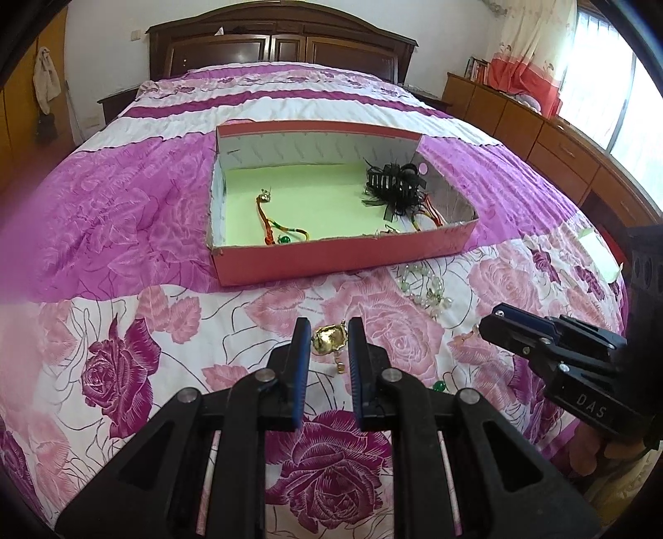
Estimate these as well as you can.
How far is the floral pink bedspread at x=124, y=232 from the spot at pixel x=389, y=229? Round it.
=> around 0.31 m
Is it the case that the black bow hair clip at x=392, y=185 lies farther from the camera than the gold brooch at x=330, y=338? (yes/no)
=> yes
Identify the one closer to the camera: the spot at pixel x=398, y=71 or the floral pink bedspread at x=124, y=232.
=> the floral pink bedspread at x=124, y=232
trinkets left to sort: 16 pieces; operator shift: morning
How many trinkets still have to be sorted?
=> 16 pieces
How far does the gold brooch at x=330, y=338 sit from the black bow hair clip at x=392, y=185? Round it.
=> around 0.24 m
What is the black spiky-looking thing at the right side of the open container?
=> It looks like a black hair clip.
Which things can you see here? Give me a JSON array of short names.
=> ["bed", "floral bedspread", "headboard", "open red box", "black hair clip", "red beaded jewellery", "gold-coloured ornament", "pale beaded jewellery", "wooden cabinets", "curtain", "window", "gripper jaws"]
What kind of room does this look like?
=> It looks like a bedroom with a large bed, wooden cabinets and a curtained window.
